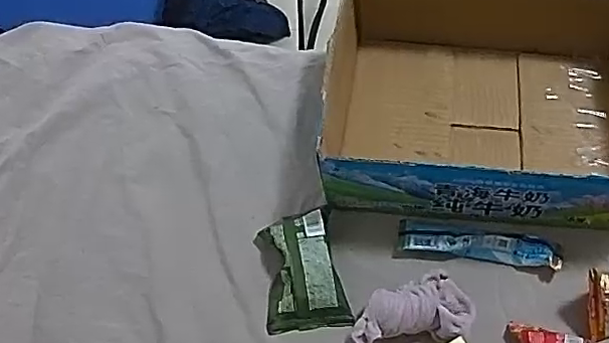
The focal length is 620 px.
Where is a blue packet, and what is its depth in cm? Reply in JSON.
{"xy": [477, 246], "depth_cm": 60.4}
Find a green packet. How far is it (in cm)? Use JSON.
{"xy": [303, 274], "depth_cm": 57.4}
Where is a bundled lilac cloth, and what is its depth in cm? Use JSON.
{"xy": [415, 309], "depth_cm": 54.2}
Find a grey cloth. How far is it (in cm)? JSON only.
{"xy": [113, 208], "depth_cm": 64.1}
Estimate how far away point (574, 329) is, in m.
0.559
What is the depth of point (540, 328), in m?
0.563
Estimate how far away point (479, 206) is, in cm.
59.7
